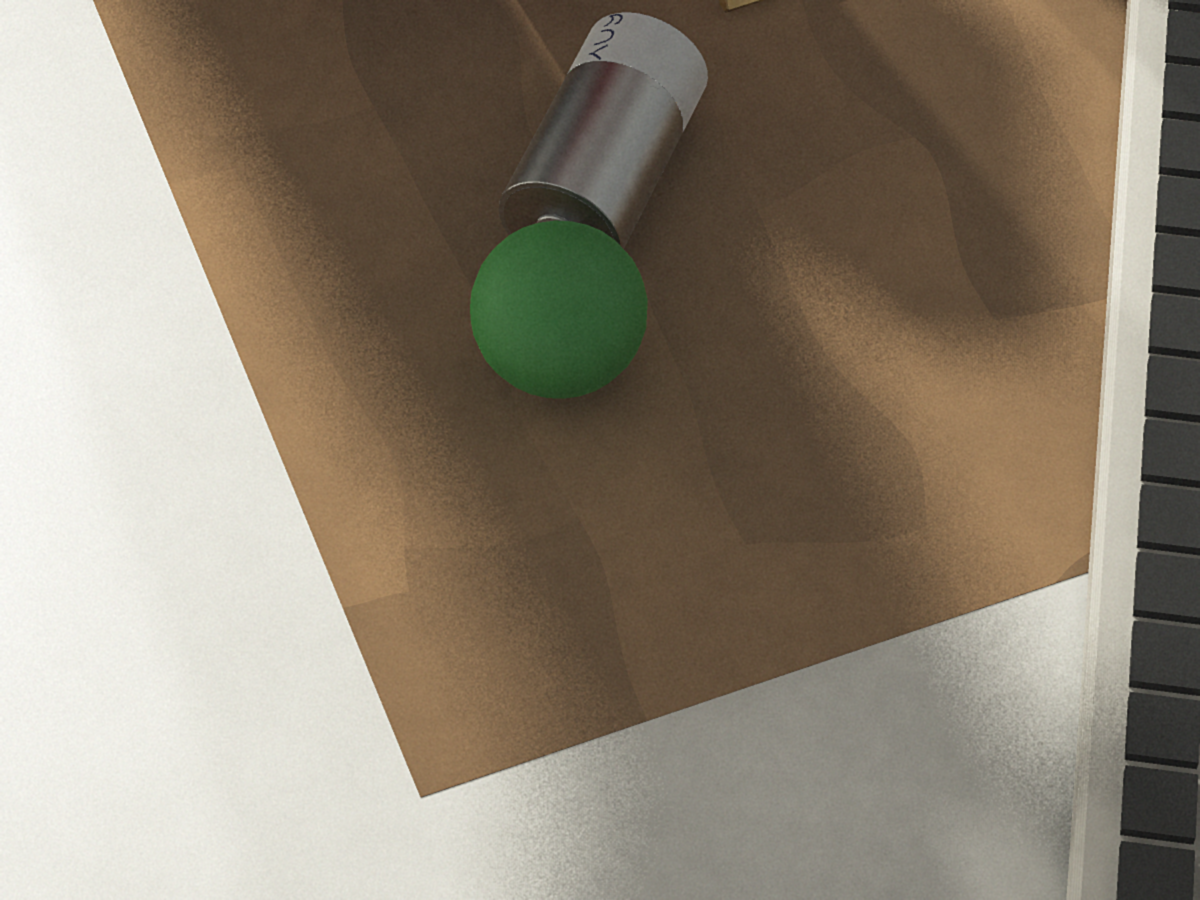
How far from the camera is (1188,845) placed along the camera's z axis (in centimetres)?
70.2

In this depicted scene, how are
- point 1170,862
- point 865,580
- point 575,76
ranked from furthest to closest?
1. point 575,76
2. point 865,580
3. point 1170,862

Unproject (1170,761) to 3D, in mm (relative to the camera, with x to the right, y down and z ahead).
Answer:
(126, 69, 712)

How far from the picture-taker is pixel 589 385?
2.520ft

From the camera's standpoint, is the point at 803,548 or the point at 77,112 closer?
the point at 803,548

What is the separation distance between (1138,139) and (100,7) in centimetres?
27.6

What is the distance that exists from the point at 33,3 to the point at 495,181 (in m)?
0.139

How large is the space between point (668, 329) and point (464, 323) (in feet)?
0.166

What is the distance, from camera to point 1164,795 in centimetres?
70.5

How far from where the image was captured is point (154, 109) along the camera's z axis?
2.754 ft

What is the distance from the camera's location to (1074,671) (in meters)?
0.744

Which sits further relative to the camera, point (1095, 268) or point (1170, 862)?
point (1095, 268)

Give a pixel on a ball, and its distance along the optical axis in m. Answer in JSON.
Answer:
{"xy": [558, 309], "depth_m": 0.754}

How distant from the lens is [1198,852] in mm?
701

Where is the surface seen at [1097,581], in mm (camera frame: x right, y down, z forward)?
(115, 30, 742)

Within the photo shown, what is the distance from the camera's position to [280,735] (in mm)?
732

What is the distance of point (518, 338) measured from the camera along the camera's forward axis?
758mm

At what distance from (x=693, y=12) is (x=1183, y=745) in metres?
0.257
